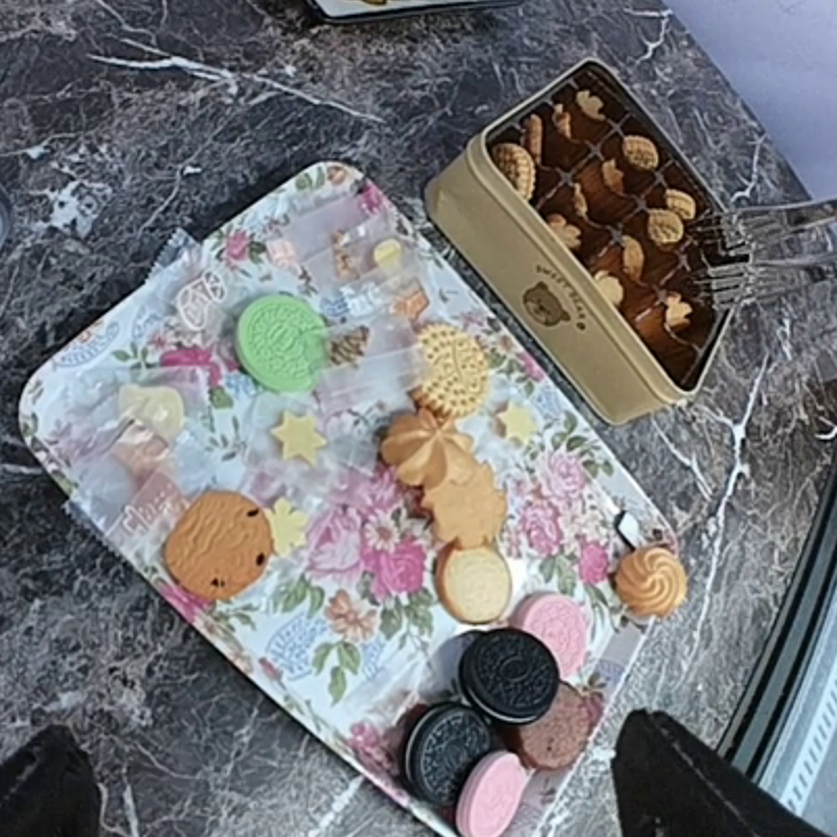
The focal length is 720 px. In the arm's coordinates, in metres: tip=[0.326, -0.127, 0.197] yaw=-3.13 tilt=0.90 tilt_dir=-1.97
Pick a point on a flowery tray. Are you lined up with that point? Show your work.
Flowery tray: pixel (344, 631)
Where the gripper would land if lowered straight down: (141, 695)
Error right in the picture: about 0.083 m
Error up in the picture: about 0.028 m
Picture right, in the arm's axes = (cos(yaw), sin(yaw)) = (cos(-3.13), sin(-3.13)) = (-1.000, -0.012)
Picture up, in the arm's axes = (-sin(yaw), cos(yaw)) = (0.012, -1.000)
Move = error right * picture right + error up * picture up = 0.083 * (-1.000, -0.012) + 0.028 * (0.012, -1.000) = (-0.083, -0.029) m
Goal = tip + move = (0.326, -0.127) + (-0.083, -0.029) = (0.243, -0.156) m
Length of the move = sqrt((-0.083)^2 + (-0.029)^2) = 0.088 m
Lined up (within 0.02 m)? 0.088 >= 0.02, so no
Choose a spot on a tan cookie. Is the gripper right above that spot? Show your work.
Tan cookie: pixel (219, 548)
Where the gripper would land if lowered straight down: (141, 695)
Error right in the picture: about 0.026 m
Error up in the picture: about 0.059 m
Picture right, in the arm's axes = (cos(yaw), sin(yaw)) = (cos(-3.13), sin(-3.13)) = (-1.000, -0.012)
Picture up, in the arm's axes = (-sin(yaw), cos(yaw)) = (0.012, -1.000)
Move = error right * picture right + error up * picture up = 0.026 * (-1.000, -0.012) + 0.059 * (0.012, -1.000) = (-0.025, -0.059) m
Goal = tip + move = (0.326, -0.127) + (-0.025, -0.059) = (0.301, -0.186) m
Length of the move = sqrt((-0.025)^2 + (-0.059)^2) = 0.064 m
Lined up (within 0.02 m)? 0.064 >= 0.02, so no
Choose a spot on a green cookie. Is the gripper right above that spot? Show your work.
Green cookie: pixel (280, 330)
Where the gripper would land if lowered straight down: (141, 695)
Error right in the picture: about 0.048 m
Error up in the picture: about 0.154 m
Picture right, in the arm's axes = (cos(yaw), sin(yaw)) = (cos(-3.13), sin(-3.13)) = (-1.000, -0.012)
Picture up, in the arm's axes = (-sin(yaw), cos(yaw)) = (0.012, -1.000)
Move = error right * picture right + error up * picture up = 0.048 * (-1.000, -0.012) + 0.154 * (0.012, -1.000) = (-0.046, -0.155) m
Goal = tip + move = (0.326, -0.127) + (-0.046, -0.155) = (0.280, -0.282) m
Length of the move = sqrt((-0.046)^2 + (-0.155)^2) = 0.162 m
Lined up (within 0.02 m)? 0.162 >= 0.02, so no
